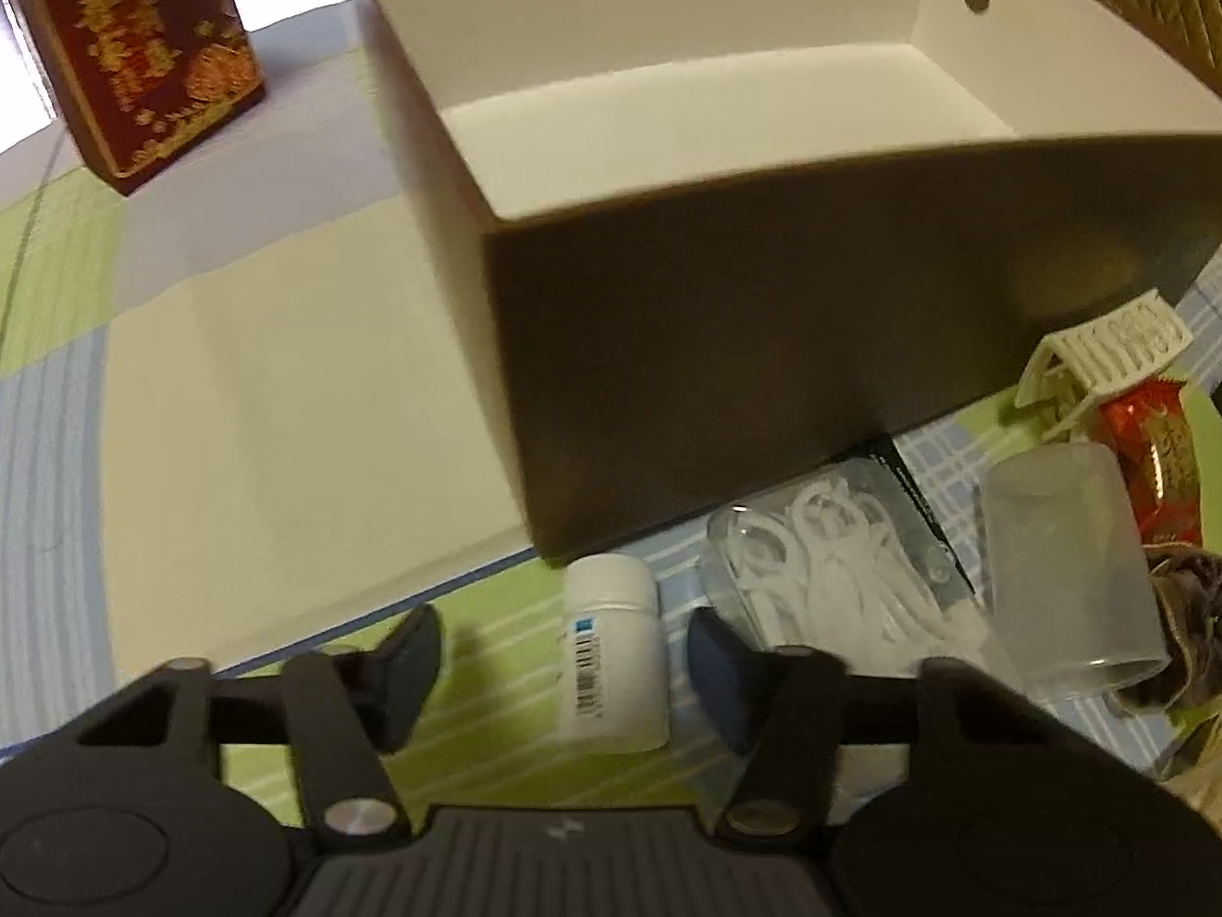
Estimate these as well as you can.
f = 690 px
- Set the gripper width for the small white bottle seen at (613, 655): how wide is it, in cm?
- roughly 2.5 cm
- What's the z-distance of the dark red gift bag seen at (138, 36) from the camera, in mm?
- roughly 240 mm
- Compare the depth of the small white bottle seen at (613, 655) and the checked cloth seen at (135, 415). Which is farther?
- the checked cloth
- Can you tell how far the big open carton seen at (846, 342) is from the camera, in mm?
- roughly 143 mm
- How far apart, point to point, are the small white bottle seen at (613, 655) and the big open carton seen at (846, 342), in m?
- roughly 0.089 m
